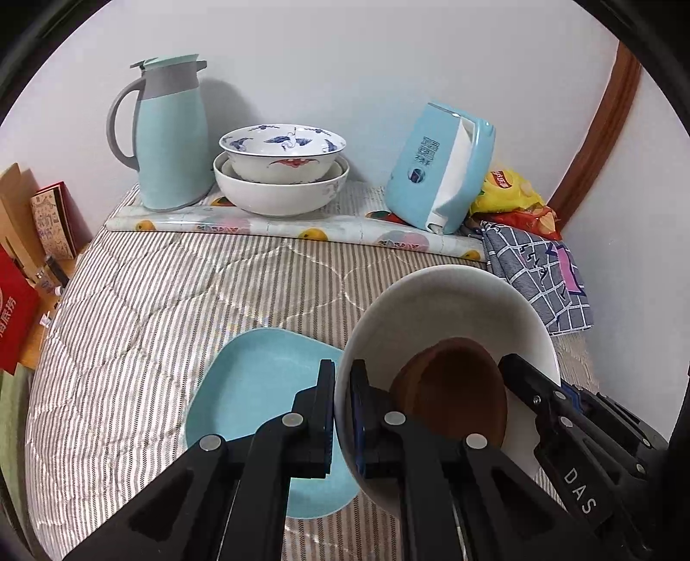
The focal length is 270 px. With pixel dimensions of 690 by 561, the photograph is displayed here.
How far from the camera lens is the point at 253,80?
305 mm

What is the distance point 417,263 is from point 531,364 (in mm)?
260

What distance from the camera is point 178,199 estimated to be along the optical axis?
32.6cm

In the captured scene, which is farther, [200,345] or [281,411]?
[200,345]

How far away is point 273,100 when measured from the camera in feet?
1.112

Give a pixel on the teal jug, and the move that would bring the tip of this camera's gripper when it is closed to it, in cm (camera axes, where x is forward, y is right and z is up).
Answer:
[166,138], offset (11.9, -23.4, 25.1)

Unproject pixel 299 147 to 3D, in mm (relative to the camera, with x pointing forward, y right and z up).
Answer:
(387, -70, 255)

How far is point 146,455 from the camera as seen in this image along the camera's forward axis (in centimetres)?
15.8

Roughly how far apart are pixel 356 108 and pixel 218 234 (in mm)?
310

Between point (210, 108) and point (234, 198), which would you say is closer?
point (234, 198)

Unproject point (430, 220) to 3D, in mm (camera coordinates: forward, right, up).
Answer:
(375, 136, 121)

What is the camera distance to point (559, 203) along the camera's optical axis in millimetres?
488

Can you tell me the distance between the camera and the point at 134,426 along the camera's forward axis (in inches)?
6.67

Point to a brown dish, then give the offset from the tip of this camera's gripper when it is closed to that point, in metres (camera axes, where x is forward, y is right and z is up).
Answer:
(457, 389), offset (-0.011, 0.059, -0.010)

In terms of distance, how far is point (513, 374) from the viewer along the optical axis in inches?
4.71

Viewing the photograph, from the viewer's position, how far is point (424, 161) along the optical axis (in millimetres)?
330

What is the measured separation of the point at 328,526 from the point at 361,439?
16.9 centimetres

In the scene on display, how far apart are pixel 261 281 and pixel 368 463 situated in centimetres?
25.9

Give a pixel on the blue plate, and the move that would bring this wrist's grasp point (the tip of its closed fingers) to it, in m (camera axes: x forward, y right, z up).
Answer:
(255, 380), offset (0.085, -0.075, -0.035)

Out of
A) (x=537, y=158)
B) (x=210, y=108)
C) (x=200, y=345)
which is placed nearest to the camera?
(x=200, y=345)
